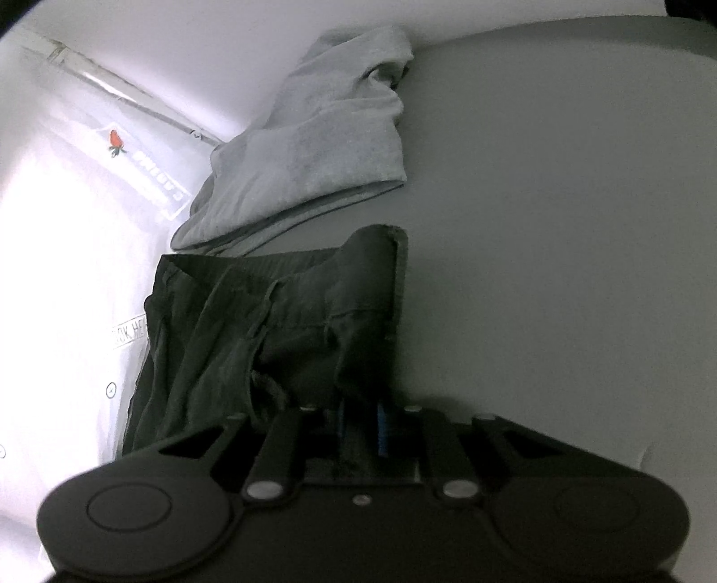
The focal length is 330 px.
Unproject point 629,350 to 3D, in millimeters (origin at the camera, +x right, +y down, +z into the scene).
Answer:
(98, 18, 94)

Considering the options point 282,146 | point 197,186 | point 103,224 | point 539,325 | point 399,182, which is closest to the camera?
point 539,325

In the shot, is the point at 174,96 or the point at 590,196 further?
the point at 174,96

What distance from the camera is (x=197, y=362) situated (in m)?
0.224

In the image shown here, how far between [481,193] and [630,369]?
0.382 ft

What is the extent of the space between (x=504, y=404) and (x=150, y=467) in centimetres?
12.1

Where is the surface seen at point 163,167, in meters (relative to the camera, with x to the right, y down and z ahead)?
(-0.344, -0.229, 0.446)

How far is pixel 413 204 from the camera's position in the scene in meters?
0.192

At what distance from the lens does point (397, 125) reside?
237mm

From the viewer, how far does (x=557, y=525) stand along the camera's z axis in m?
0.039

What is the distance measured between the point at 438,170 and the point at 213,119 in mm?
490

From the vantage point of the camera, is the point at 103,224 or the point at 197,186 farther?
the point at 197,186

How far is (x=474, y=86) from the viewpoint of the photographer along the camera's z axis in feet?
0.653

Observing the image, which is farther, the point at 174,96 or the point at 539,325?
the point at 174,96

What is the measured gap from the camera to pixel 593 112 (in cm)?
13.1

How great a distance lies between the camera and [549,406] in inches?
4.27

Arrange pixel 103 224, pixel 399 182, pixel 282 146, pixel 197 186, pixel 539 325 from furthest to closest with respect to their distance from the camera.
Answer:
pixel 197 186
pixel 103 224
pixel 282 146
pixel 399 182
pixel 539 325

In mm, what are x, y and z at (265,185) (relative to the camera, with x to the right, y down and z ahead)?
(-88, -101, 263)

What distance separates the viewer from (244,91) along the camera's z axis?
400mm

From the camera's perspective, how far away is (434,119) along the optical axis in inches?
8.34

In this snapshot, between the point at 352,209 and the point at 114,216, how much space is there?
44.7 centimetres

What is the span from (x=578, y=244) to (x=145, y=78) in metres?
0.652

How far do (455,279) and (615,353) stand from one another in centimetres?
8.3
